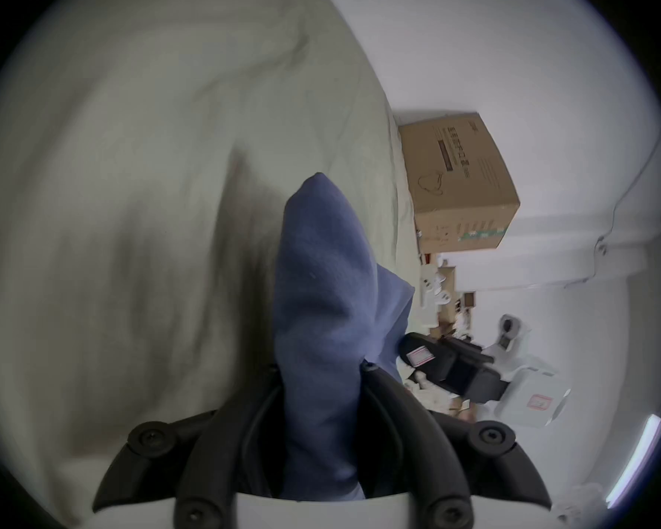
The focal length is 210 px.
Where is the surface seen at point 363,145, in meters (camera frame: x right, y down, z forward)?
(0.050, -0.175, 0.278)

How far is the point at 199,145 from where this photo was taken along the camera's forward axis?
0.223 feet

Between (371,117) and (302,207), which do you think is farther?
(371,117)

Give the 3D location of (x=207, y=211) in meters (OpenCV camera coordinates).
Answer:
(-0.049, -0.022, 0.074)

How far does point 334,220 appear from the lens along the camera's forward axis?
87mm

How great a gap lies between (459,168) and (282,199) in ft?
3.23

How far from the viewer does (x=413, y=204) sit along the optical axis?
2.749 feet

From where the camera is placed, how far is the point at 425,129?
90.9cm

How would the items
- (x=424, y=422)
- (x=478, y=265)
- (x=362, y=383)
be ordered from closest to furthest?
1. (x=424, y=422)
2. (x=362, y=383)
3. (x=478, y=265)

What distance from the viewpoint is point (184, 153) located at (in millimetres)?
62

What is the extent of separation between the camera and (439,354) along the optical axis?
0.17 m

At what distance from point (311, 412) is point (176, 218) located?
0.09 meters

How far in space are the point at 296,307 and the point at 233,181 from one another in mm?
64

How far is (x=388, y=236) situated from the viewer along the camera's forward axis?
1.109 feet

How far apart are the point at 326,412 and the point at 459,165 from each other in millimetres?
1053

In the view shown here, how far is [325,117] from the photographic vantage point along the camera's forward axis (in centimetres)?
17.4

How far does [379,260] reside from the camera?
27.5cm

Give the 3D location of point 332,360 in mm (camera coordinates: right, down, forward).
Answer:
(1, 37, 76)

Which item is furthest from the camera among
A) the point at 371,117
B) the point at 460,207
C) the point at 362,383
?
the point at 460,207

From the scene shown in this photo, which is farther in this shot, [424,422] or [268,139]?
[268,139]

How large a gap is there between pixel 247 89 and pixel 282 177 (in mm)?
60

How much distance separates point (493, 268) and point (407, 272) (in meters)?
1.76

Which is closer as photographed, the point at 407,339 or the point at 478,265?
the point at 407,339
